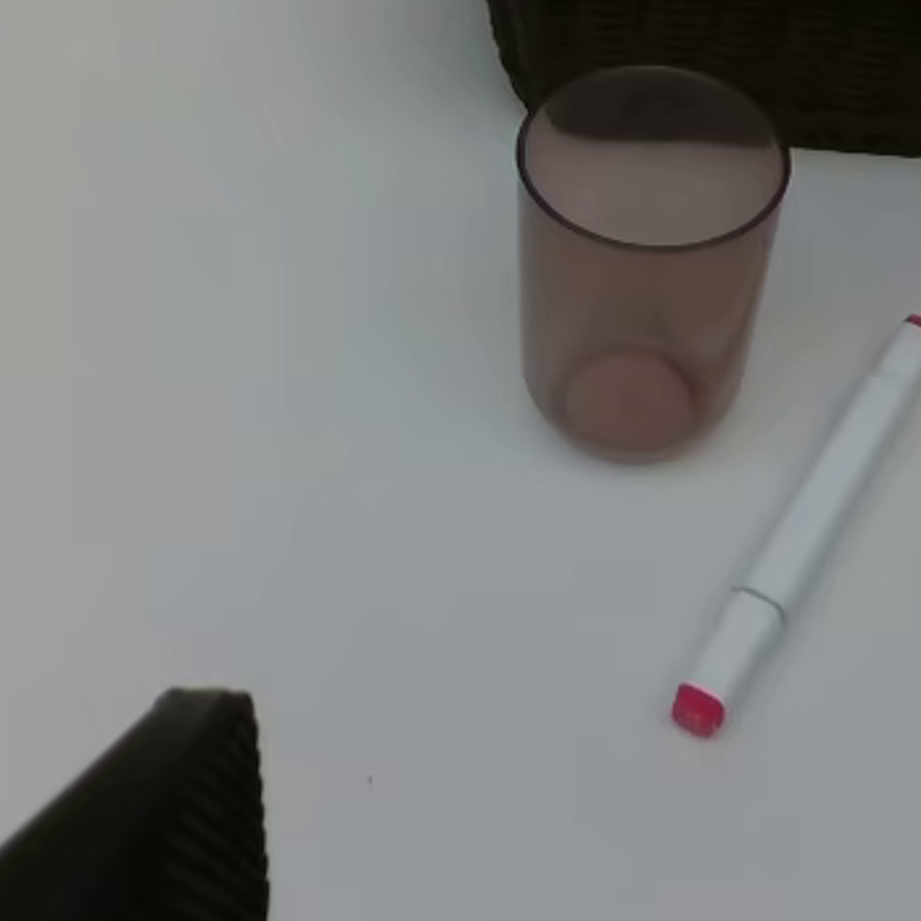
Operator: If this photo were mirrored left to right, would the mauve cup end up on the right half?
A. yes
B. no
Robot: B.
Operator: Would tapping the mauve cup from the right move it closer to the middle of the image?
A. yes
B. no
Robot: A.
